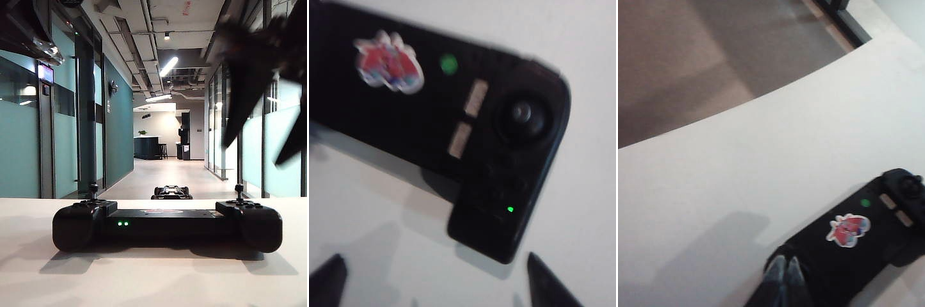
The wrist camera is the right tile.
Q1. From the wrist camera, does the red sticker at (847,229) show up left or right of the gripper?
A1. Right.

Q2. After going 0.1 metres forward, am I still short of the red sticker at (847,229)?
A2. Yes.

